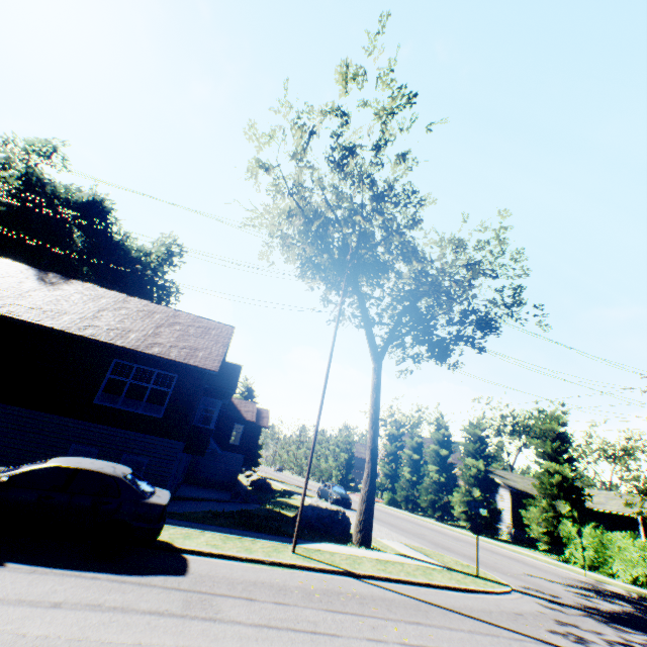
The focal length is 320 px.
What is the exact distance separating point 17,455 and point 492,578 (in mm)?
19087

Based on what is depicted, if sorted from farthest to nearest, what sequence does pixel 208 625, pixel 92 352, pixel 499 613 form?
1. pixel 92 352
2. pixel 499 613
3. pixel 208 625

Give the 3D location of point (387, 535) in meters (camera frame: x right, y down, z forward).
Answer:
(3.53, 11.64, 17.78)

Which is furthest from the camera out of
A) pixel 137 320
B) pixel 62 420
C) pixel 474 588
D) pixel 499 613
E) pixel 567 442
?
pixel 567 442

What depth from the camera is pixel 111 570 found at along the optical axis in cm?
635

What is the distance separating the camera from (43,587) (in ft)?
17.0

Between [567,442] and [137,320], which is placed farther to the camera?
[567,442]

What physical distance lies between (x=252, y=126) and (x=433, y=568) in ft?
73.1

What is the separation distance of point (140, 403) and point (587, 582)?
39844mm

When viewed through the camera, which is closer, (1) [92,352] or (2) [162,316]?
(1) [92,352]

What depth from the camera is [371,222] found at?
15391 millimetres

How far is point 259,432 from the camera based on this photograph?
116ft

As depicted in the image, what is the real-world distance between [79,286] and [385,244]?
18395 mm

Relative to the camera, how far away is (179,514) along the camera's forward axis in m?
12.6

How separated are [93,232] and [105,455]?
28.5 meters

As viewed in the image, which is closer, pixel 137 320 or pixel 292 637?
pixel 292 637

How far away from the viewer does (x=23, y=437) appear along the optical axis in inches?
514

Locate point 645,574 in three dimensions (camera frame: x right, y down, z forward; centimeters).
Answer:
(1860, 1451, 1869)

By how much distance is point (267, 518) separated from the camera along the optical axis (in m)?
15.4

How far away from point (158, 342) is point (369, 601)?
14.3 metres

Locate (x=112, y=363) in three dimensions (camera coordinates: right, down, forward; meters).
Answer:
(-9.73, 1.84, 14.93)

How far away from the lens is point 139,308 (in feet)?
64.4

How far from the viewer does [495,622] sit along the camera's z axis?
26.3ft
